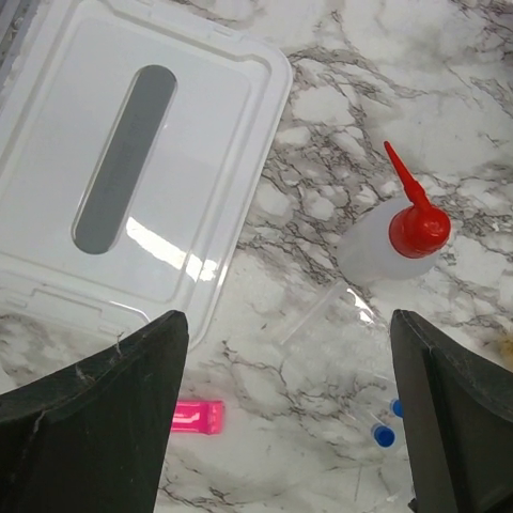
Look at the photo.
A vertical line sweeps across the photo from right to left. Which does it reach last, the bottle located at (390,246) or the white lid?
the white lid
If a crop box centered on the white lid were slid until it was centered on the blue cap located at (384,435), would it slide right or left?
right
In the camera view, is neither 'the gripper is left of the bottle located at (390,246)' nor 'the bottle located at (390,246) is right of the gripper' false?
yes
